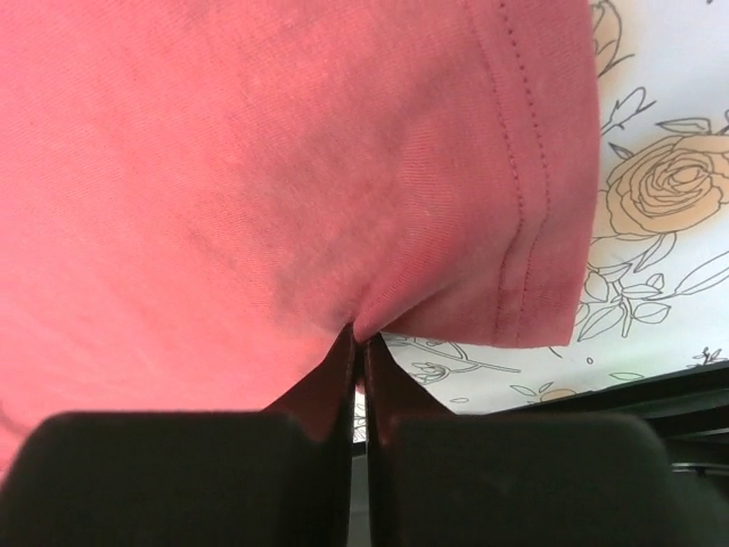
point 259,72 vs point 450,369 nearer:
Point 259,72.
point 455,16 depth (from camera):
8.0 centimeters.
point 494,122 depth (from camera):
9.2 centimeters.
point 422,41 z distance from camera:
8.4 centimeters.
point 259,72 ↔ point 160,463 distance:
8.3 centimeters.
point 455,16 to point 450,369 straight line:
11.1 centimeters.
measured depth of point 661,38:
7.8 centimeters.
